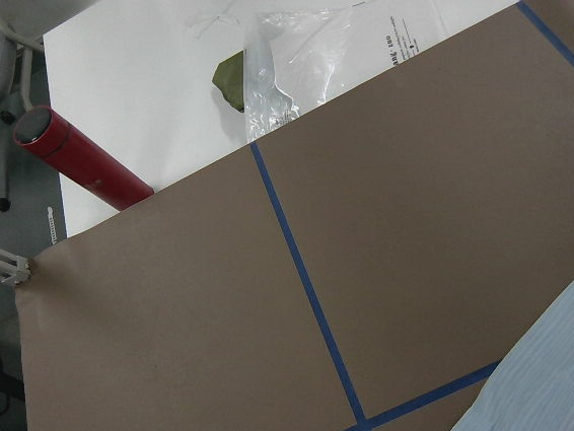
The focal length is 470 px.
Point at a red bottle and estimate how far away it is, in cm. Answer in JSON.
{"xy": [44, 132], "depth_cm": 61.3}
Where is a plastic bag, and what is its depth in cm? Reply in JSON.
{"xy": [305, 56], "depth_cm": 79.8}
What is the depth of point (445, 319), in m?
0.493
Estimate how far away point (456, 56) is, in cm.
61.4
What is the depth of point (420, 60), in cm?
62.8
